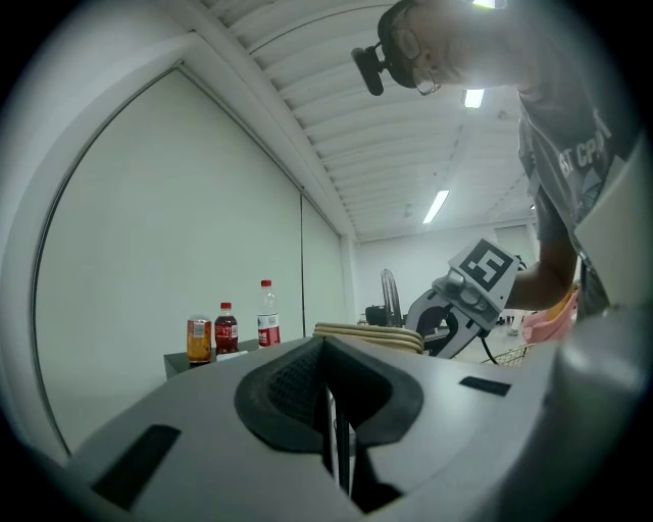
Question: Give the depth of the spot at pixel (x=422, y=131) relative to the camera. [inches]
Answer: 49.8 inches

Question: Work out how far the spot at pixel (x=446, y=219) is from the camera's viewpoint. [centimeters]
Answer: 290.7 centimeters

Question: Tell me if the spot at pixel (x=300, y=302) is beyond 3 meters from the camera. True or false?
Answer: false

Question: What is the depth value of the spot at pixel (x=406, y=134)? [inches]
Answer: 52.8 inches

